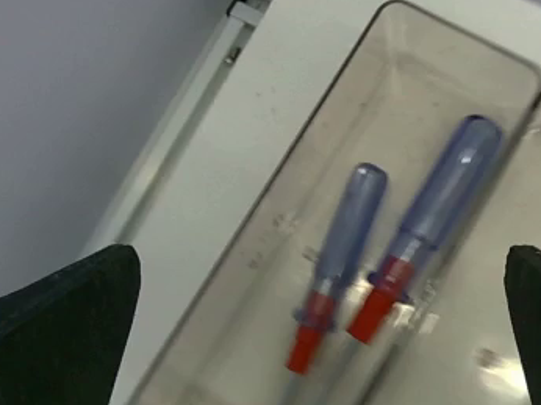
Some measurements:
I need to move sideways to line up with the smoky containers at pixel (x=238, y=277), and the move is forty-three millimetres to the left.
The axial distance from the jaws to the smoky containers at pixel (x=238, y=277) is sixty-eight millimetres.
